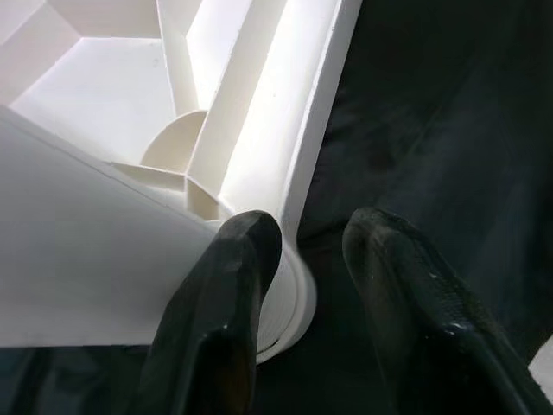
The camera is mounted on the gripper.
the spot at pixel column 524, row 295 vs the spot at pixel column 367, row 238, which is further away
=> spot at pixel column 524, row 295
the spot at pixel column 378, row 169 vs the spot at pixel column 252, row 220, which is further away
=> spot at pixel column 378, row 169
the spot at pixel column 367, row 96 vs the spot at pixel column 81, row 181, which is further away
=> spot at pixel column 367, row 96
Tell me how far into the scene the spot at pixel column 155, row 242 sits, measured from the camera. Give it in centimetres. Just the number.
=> 7.6
